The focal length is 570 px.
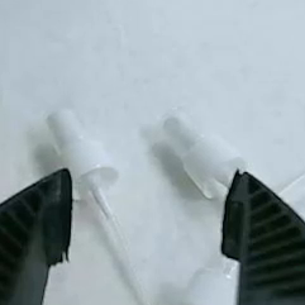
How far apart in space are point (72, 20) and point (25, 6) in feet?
0.111

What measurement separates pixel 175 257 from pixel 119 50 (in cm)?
14.2

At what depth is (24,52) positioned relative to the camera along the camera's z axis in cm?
32.6

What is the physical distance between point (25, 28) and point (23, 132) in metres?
0.090

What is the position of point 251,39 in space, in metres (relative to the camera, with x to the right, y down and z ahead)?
(0.061, -0.069, 0.354)

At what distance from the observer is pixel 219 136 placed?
294 millimetres

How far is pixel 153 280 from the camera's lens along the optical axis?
0.235 meters

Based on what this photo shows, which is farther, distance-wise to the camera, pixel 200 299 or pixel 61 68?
pixel 61 68

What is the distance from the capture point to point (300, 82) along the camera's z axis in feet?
1.080

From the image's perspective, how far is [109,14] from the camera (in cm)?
36.0

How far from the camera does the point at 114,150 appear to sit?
11.03 inches

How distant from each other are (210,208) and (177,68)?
0.098 m

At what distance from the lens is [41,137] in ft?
0.923

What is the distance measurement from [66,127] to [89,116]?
0.031m

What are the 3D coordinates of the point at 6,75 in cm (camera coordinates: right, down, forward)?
(-8.1, -4.3, 31.1)

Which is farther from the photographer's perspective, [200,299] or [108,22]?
[108,22]

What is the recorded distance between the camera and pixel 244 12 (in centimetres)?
37.3

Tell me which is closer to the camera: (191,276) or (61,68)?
(191,276)

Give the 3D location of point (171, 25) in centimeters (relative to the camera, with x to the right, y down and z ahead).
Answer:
(1.2, -8.0, 35.6)

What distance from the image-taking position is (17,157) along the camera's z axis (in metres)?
0.271

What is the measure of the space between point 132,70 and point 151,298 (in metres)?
0.140
